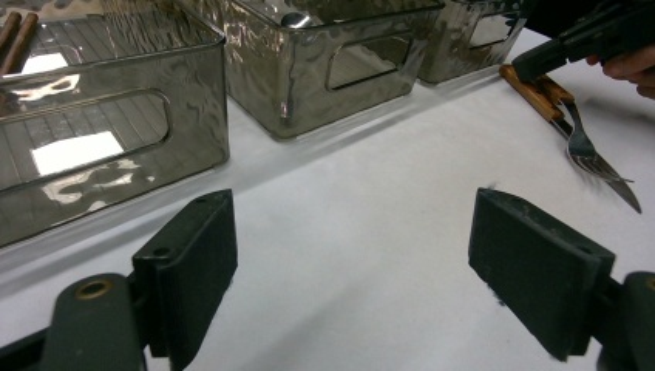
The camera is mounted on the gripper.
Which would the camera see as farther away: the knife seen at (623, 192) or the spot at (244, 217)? The knife seen at (623, 192), by depth.
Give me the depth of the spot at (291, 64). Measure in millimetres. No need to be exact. It's about 192mm away.
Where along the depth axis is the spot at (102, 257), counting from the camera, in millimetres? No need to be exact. 155mm, roughly.
